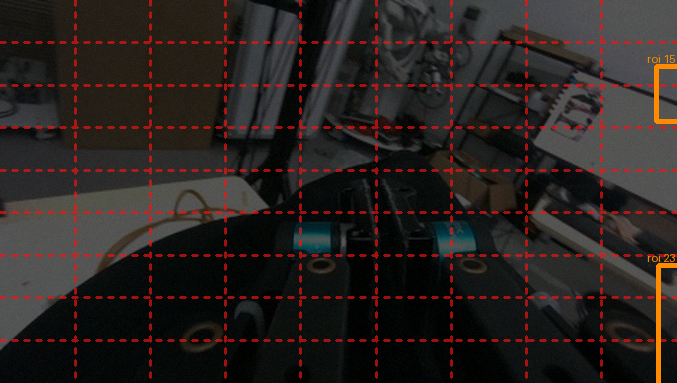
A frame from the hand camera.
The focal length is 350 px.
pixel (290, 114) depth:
1.51 m
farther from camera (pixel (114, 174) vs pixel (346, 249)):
pixel (114, 174)
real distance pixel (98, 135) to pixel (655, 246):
2.63 m
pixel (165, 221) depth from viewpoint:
0.64 m
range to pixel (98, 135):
1.84 m
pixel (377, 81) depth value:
3.15 m
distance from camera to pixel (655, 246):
1.37 m
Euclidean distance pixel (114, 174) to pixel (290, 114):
1.01 m
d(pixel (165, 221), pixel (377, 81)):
2.81 m
